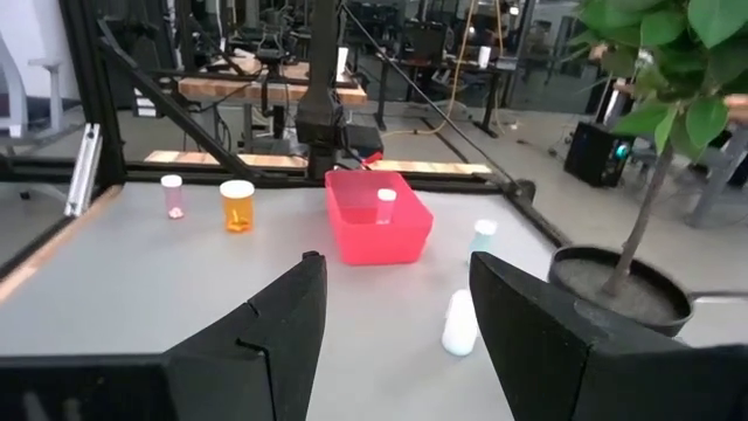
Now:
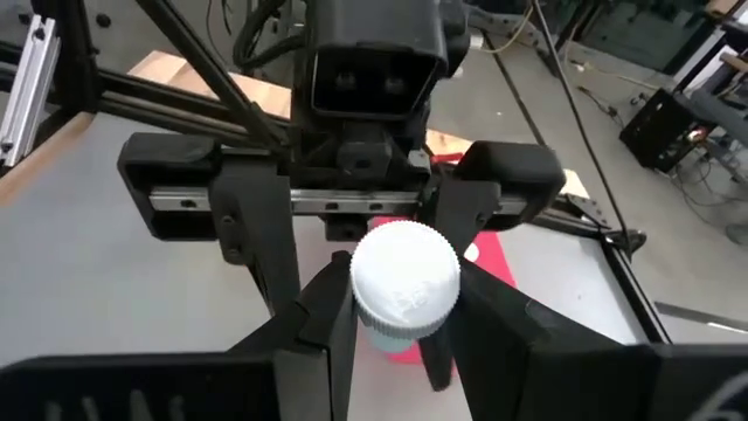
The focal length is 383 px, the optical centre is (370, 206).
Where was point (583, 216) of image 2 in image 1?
[487, 182]
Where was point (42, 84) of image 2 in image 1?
[93, 164]
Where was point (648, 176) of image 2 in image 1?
[599, 193]
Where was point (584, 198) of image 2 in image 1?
[487, 173]
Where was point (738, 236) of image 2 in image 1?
[695, 223]
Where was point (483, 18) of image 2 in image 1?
[419, 109]
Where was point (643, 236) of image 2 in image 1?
[534, 184]
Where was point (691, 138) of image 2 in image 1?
[620, 153]
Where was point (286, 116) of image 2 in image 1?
[257, 165]
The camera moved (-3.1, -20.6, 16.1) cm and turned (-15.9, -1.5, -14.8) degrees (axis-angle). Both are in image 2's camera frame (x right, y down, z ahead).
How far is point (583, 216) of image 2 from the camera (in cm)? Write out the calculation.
Match in image 1: (487, 182)
Lens distortion: small
Without the rotation = (487, 182) rotated by (15.9, 1.5, 14.8) degrees = (520, 106)
Shift in y = 106 − 216 = -110 px
Pixels from centre = 106 − 206 = -100 px
Depth = (focal length × move down − pixels from centre × move ahead) ÷ shift = (383 × (-20.6) − (-100) × 16.1) ÷ (-110) = (-7889.8 − (-1610)) ÷ (-110) = -6279.8 ÷ (-110) = 57.1 cm
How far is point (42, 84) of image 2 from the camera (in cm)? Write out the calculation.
Match in image 1: (93, 164)
Lens distortion: small
Without the rotation = (93, 164) rotated by (15.9, 1.5, 14.8) degrees = (117, -24)
Shift in y = -24 − 84 = -108 px
Pixels from centre = -24 − 206 = -230 px
Depth = (focal length × move down − pixels from centre × move ahead) ÷ shift = (383 × (-20.6) − (-230) × 16.1) ÷ (-108) = (-7889.8 − (-3703)) ÷ (-108) = -4186.8 ÷ (-108) = 38.8 cm
